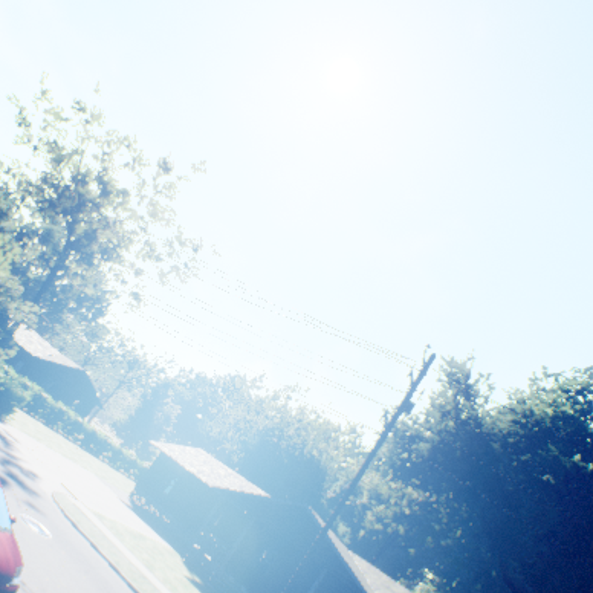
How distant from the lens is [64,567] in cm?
1195

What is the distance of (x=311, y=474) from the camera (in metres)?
61.5

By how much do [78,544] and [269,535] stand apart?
19.0 metres

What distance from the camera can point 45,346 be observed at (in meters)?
52.8

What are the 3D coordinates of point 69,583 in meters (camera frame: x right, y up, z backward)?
(-5.86, -7.44, -11.19)

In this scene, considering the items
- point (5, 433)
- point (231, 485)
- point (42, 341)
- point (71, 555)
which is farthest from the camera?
point (42, 341)

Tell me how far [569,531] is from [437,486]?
1228cm

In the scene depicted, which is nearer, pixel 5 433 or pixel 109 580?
pixel 109 580

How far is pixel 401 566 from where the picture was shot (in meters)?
69.2

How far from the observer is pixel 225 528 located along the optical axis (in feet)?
106

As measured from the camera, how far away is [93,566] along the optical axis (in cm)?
1390

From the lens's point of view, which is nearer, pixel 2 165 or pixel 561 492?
pixel 2 165

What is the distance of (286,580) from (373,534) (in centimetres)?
4220

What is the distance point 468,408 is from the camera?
183 feet

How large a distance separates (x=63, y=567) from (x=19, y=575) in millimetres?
4942

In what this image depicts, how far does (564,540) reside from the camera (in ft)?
129

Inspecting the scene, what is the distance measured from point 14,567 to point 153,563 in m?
14.9

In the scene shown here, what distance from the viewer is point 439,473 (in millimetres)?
49648

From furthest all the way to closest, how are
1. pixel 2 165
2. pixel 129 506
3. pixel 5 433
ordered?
pixel 2 165, pixel 129 506, pixel 5 433

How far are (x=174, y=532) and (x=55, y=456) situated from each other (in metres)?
12.4

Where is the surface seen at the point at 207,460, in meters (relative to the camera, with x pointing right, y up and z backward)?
(-7.71, -14.16, -39.63)

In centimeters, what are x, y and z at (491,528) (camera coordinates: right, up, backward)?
(1757, -2158, -4568)

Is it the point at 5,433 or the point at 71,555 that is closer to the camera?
the point at 71,555
